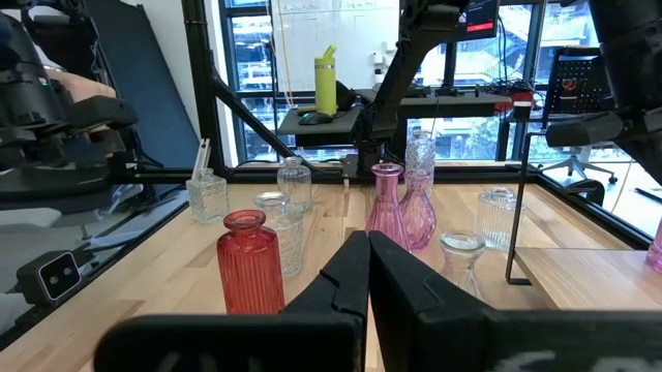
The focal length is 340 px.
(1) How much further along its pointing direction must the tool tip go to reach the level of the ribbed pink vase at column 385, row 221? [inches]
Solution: 10
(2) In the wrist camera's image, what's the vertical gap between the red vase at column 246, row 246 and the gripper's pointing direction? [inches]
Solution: down by 3
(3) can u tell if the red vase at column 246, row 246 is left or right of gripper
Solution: left
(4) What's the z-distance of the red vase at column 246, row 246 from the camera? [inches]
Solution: 11
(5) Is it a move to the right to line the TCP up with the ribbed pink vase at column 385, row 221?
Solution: yes
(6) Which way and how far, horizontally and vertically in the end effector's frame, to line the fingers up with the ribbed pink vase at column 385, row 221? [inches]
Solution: right by 2; down by 5
